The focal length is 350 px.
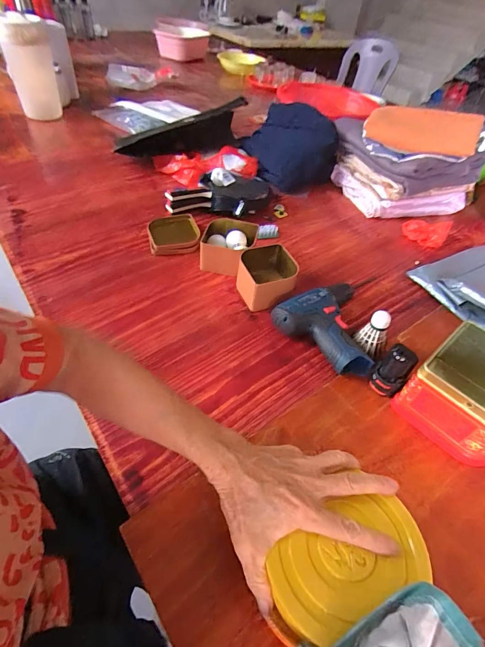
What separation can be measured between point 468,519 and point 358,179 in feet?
2.543

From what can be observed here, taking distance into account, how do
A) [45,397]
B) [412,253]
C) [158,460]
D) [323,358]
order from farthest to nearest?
[45,397]
[412,253]
[323,358]
[158,460]

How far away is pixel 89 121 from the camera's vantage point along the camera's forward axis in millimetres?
1111

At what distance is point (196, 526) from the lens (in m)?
0.371

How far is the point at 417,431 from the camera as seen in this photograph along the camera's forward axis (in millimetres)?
476

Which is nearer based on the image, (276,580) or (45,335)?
(276,580)

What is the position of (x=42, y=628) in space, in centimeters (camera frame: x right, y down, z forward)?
(-17.1, 26.2, 29.6)

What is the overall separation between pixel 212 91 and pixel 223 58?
26.9cm

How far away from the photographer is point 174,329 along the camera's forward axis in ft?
1.858

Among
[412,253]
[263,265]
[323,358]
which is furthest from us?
[412,253]

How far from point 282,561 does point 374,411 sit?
0.904ft

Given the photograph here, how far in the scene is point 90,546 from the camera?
39.2cm

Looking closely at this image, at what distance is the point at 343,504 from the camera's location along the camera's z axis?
1.021ft

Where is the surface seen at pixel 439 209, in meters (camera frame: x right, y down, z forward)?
(0.523, -0.302, 0.915)

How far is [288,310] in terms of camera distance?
0.553 m

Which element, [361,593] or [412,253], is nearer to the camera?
[361,593]

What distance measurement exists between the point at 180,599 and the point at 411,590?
211 mm

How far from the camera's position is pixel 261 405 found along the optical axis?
19.20 inches

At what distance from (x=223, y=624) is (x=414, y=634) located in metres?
0.174

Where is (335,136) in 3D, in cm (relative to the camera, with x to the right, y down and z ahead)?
(25.1, -50.7, 93.6)

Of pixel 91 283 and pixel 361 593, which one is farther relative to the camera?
pixel 91 283

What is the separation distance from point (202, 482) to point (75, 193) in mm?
736

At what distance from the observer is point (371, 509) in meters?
0.313
